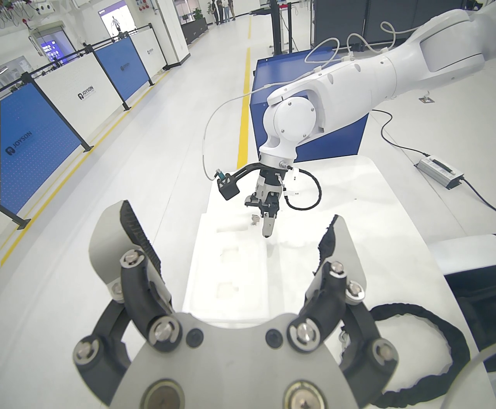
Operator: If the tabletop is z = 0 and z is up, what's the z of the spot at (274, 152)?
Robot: About 10.2 inches
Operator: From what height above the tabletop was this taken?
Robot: About 18.6 inches
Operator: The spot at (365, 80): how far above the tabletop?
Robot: About 13.6 inches
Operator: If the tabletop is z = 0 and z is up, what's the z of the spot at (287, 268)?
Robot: About 0.0 inches
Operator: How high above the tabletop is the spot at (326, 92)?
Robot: About 13.3 inches
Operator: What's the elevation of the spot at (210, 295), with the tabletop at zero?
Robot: About 1.3 inches
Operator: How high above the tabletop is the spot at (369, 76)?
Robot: About 13.7 inches
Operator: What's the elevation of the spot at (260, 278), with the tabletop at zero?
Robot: About 1.4 inches
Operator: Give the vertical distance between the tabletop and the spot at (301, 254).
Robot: About 0.0 inches
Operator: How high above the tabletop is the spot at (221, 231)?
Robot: About 1.1 inches
